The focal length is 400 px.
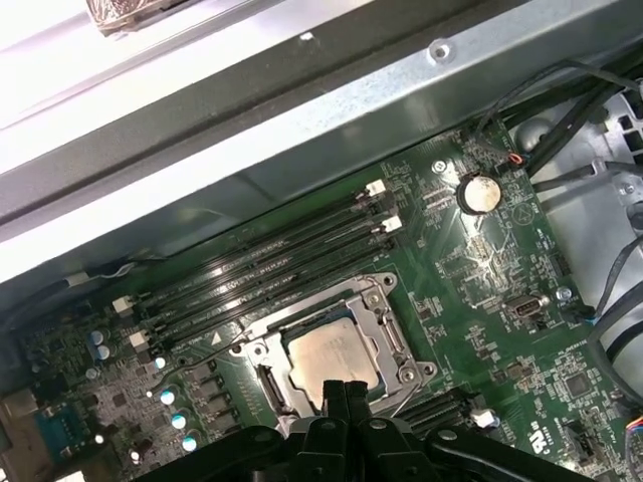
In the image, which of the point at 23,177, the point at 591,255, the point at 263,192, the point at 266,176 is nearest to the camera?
the point at 23,177

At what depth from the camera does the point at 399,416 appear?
224 millimetres

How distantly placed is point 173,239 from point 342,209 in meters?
0.090

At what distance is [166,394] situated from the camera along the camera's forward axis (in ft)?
0.716

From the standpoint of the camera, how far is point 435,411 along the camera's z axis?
22.2 cm

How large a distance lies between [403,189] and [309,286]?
7.6cm

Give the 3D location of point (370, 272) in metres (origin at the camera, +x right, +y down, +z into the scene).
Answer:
(0.029, 0.015, 0.224)

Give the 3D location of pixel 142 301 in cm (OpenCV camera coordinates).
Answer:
(-9.8, 3.1, 21.9)

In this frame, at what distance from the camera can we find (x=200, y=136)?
0.249ft

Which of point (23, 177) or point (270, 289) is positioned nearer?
point (23, 177)

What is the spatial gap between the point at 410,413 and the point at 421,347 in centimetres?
3.7

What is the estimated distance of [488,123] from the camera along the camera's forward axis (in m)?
0.215

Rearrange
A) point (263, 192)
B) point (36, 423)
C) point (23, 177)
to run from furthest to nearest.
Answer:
point (36, 423)
point (263, 192)
point (23, 177)

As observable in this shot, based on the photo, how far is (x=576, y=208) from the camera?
237mm

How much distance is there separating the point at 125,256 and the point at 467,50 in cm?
17.5

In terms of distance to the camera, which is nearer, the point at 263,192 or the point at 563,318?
the point at 263,192

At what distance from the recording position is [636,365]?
237 mm

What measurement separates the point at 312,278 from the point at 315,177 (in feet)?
0.198

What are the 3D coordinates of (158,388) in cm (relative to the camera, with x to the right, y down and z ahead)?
(-9.2, 8.2, 22.6)

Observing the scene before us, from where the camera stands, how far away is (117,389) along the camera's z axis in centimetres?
22.7

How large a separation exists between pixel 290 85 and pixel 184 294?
175 mm

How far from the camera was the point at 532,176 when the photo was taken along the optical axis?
238 mm
